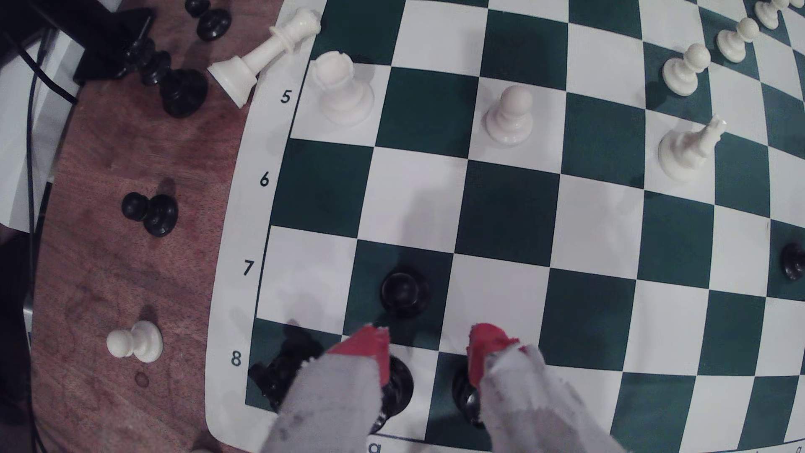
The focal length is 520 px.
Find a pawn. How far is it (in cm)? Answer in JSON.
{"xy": [404, 291], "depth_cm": 17.9}
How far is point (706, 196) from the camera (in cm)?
18.9
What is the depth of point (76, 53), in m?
0.211
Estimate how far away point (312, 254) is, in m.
0.194
